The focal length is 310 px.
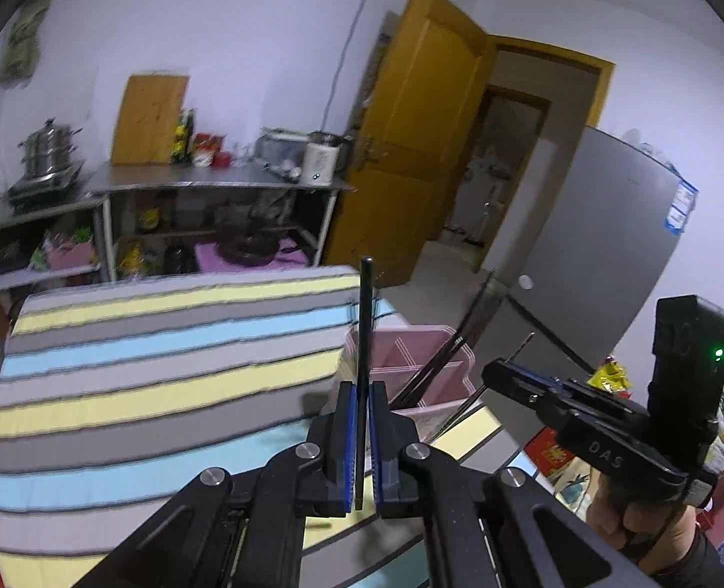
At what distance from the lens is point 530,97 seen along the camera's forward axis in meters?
2.22

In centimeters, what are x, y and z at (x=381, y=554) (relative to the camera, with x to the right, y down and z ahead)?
(2.1, 27.5, 23.8)

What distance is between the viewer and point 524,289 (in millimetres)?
1086

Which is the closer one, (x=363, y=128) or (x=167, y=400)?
(x=167, y=400)

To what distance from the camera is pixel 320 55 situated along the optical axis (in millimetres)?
1289

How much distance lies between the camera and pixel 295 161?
1396mm

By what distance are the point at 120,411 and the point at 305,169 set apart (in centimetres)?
122.4

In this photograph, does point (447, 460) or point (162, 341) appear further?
point (162, 341)

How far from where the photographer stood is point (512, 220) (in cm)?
273.7

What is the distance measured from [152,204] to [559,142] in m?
3.12

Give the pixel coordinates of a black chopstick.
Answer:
[365, 310]

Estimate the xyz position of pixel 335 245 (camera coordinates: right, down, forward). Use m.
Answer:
(-0.149, -0.274, 1.700)

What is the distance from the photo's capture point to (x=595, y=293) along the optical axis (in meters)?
0.85

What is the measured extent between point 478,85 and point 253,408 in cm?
211.1

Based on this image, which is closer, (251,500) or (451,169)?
(251,500)

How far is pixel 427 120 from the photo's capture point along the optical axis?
5.041 ft

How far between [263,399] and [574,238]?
108.6 cm

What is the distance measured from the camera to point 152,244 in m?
1.30
